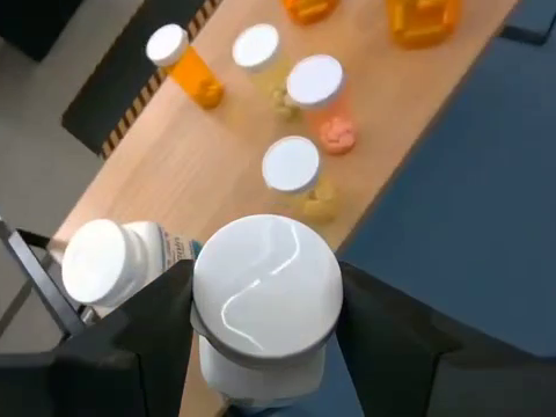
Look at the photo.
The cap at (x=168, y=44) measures 2.7 centimeters across.
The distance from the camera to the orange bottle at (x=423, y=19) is 21.7 centimeters.
